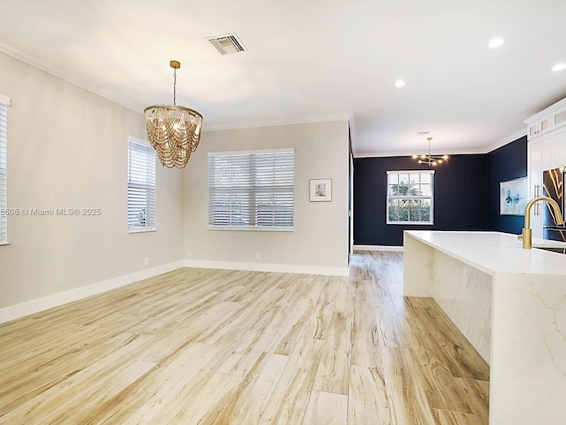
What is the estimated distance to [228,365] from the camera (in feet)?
7.00

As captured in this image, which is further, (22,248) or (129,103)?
(129,103)

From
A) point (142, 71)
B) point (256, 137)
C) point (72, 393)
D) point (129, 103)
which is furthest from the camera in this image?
point (256, 137)

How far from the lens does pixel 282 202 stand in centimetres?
546

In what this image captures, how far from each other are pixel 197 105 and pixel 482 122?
520 cm

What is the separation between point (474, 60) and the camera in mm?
3153

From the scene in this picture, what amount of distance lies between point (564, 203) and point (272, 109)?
14.5 feet

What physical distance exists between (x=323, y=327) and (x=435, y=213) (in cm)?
672

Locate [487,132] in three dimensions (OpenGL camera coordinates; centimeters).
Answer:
(439, 170, -614)

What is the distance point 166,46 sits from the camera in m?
3.03

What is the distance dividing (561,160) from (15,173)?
6.80 metres

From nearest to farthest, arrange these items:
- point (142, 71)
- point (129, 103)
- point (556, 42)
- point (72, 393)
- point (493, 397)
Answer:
point (493, 397)
point (72, 393)
point (556, 42)
point (142, 71)
point (129, 103)

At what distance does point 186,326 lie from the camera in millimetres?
2847

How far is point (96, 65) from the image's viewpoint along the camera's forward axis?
344 cm

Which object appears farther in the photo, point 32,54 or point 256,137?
point 256,137

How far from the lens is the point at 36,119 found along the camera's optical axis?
11.0ft

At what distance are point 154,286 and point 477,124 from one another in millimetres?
6426

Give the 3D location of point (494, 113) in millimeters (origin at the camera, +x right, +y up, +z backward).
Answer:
(3628, 1682, -4909)

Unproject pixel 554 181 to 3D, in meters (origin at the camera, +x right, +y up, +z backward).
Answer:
(3.93, 0.44, -4.12)

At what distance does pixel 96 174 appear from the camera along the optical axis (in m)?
4.06

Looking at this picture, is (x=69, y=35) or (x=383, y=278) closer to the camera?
(x=69, y=35)

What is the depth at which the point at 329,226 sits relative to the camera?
16.9ft

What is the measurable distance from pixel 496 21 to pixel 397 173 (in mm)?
6132
